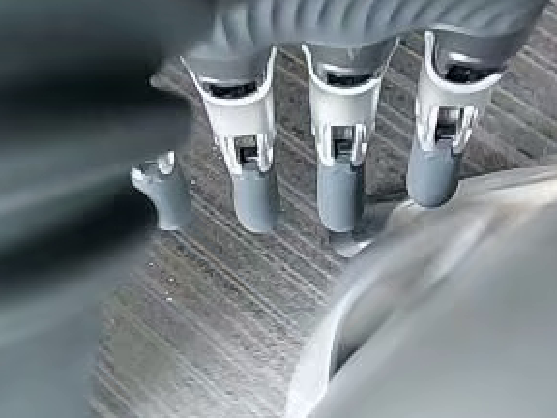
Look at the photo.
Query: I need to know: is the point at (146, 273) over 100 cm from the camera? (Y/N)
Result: N
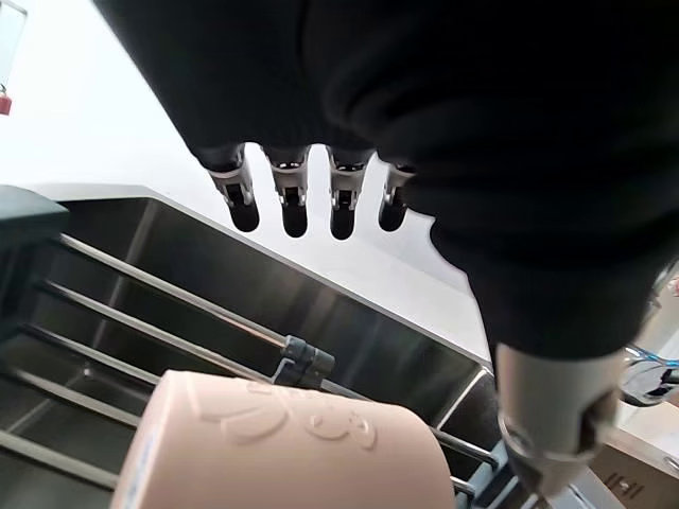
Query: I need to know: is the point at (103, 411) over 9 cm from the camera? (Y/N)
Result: Y
